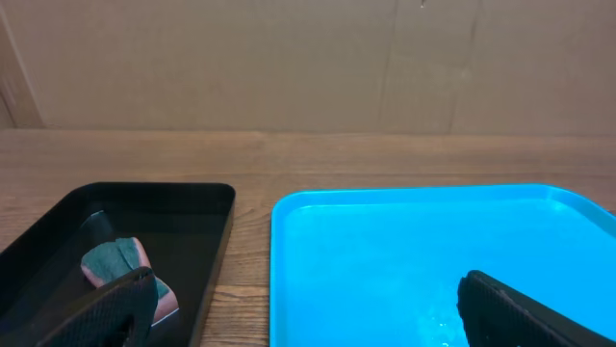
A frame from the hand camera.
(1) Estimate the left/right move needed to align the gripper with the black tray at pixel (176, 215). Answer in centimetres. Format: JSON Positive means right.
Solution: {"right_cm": -16.0}
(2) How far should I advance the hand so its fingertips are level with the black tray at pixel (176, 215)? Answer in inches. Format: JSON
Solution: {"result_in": 9.6}
